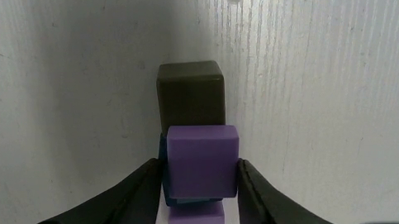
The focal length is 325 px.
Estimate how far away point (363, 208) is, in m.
0.21
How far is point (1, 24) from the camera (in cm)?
14.8
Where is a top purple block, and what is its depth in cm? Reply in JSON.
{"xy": [202, 163], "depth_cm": 14.0}
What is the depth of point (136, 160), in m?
0.18
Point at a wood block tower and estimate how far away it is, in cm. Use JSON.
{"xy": [197, 137], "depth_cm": 13.7}
